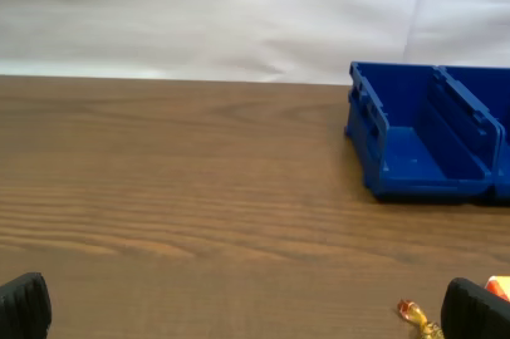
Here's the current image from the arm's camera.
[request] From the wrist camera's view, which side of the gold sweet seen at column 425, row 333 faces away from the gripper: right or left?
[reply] Right.
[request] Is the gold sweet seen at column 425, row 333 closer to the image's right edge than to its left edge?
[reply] Yes.
